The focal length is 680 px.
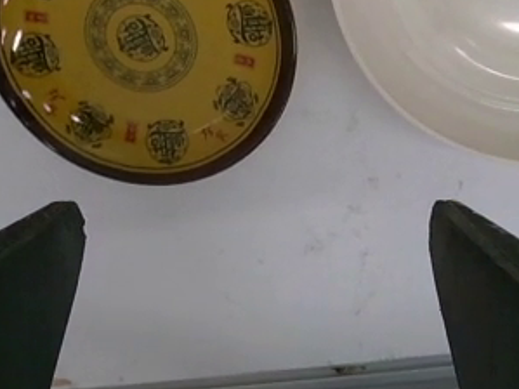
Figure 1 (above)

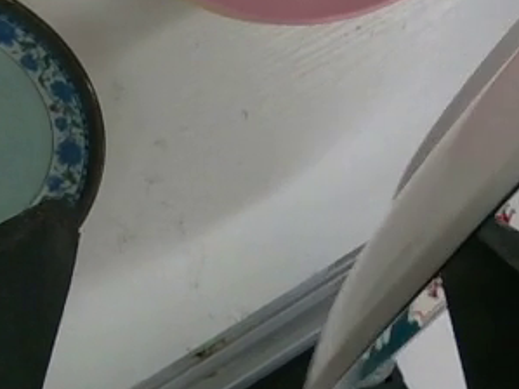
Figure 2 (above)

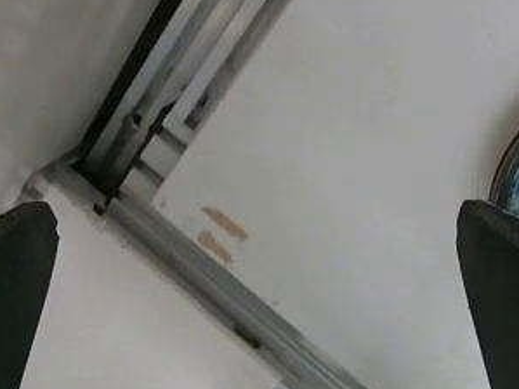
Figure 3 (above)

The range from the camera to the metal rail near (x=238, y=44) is 375 mm.
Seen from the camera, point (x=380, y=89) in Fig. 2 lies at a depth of 354 mm.
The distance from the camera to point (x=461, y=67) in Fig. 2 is 363 mm.
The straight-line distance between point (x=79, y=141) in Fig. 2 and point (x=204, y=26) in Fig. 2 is 76 mm.
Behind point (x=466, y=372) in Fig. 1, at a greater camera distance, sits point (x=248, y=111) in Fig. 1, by 203 mm.
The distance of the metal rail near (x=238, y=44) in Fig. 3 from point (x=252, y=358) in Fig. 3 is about 193 mm.
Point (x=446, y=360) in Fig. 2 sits 474 mm from the camera.
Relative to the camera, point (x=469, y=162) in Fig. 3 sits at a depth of 339 mm.
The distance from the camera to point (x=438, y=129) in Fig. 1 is 286 mm.
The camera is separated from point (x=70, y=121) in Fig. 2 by 290 mm.
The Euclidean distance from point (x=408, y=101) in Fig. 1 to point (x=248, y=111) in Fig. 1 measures 80 mm.
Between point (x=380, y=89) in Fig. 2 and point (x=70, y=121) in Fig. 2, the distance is 160 mm.
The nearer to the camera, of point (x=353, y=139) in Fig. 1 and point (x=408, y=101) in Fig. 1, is point (x=408, y=101) in Fig. 1.
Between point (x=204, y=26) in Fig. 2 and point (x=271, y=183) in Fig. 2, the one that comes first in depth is point (x=204, y=26) in Fig. 2.
